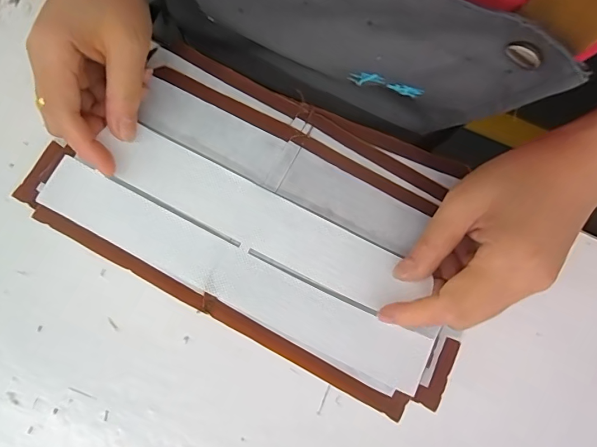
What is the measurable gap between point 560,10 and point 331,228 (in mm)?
146

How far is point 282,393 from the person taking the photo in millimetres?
244

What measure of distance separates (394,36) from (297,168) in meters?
0.099

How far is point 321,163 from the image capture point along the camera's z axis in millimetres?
266

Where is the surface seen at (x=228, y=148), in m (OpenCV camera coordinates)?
(-0.044, -0.047, 0.263)

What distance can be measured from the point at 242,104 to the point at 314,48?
3.00 inches

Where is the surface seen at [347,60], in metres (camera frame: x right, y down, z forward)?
(0.024, -0.080, 0.209)

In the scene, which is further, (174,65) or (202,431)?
(174,65)

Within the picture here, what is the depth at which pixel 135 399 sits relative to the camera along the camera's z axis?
9.24 inches

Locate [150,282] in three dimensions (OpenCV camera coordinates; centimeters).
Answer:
(-8.7, 3.5, 24.5)

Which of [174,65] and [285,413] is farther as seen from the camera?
[174,65]

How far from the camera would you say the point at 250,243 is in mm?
248

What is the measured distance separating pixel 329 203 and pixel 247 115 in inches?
3.05

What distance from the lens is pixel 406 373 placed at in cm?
22.0

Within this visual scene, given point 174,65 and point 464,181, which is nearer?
point 464,181

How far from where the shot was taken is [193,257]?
24.1cm

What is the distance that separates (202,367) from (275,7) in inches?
7.62

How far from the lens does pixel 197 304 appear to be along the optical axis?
0.781 feet

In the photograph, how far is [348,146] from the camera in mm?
273

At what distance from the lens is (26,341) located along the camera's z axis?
0.770 ft

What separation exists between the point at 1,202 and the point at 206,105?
140 mm
